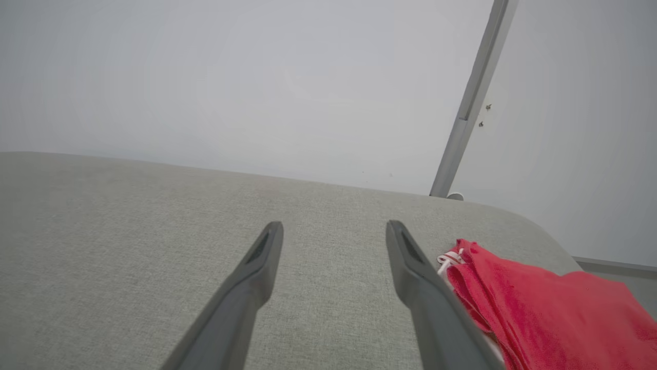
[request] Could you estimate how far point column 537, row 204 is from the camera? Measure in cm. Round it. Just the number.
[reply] 65
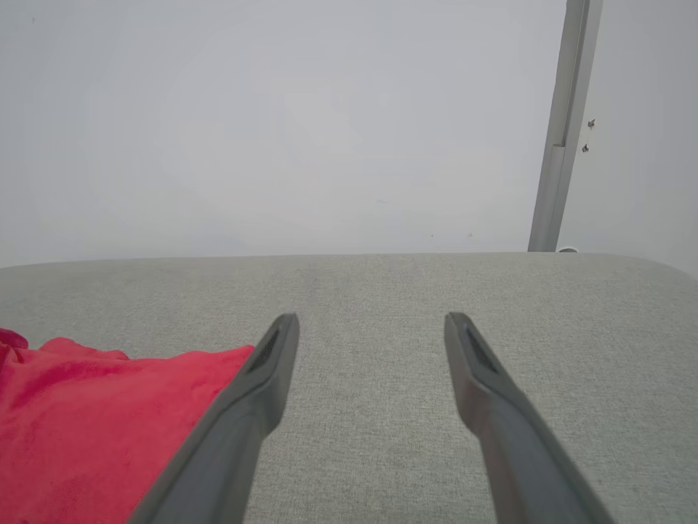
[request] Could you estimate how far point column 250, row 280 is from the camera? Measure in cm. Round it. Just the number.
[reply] 42
